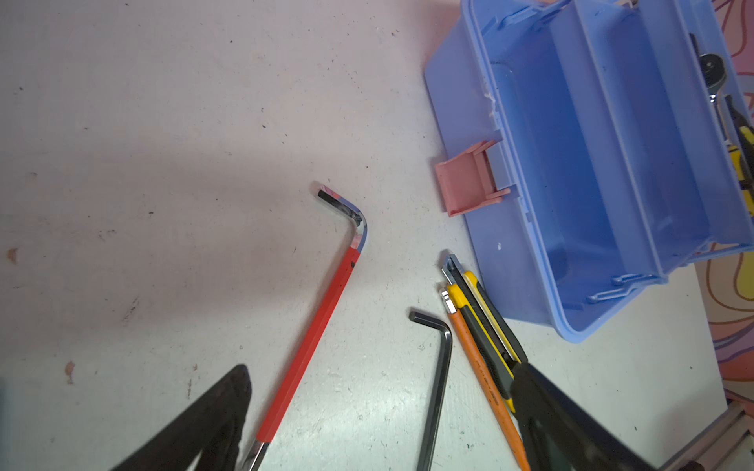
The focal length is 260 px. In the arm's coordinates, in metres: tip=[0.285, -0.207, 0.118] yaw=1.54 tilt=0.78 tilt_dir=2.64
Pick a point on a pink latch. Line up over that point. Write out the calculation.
Pink latch: at (464, 187)
Where the gripper would land: (317, 338)
Error right in the picture: about 0.122 m
Error up in the picture: about 0.114 m
Picture right, in the arm's axes = (cos(yaw), sin(yaw)) = (cos(1.54), sin(1.54)) = (0.031, 1.000)
Picture up, in the arm's axes = (-sin(yaw), cos(yaw)) = (-1.000, 0.031)
Move = error right * picture right + error up * picture up = 0.122 * (0.031, 1.000) + 0.114 * (-1.000, 0.031) = (-0.110, 0.126) m
Target = tip + move = (0.285, -0.207) + (-0.110, 0.126) = (0.175, -0.081) m
Length of the move = sqrt((-0.110)^2 + 0.126^2) = 0.167 m
Lined up to begin with (within 0.02 m)? 0.167 >= 0.02, so no
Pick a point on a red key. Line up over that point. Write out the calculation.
Red key: at (310, 338)
Where the gripper would land: (317, 338)
Error right in the picture: about -0.005 m
Error up in the picture: about 0.000 m
Picture right, in the arm's axes = (cos(yaw), sin(yaw)) = (cos(1.54), sin(1.54)) = (0.031, 1.000)
Picture up, in the arm's axes = (-sin(yaw), cos(yaw)) = (-1.000, 0.031)
Move = error right * picture right + error up * picture up = -0.005 * (0.031, 1.000) + 0.000 * (-1.000, 0.031) = (0.000, -0.005) m
Target = tip + move = (0.285, -0.207) + (0.000, -0.005) = (0.285, -0.212) m
Length of the move = sqrt(0.000^2 + (-0.005)^2) = 0.005 m
Lined up to begin with (within 0.02 m)? 0.005 < 0.02, so yes
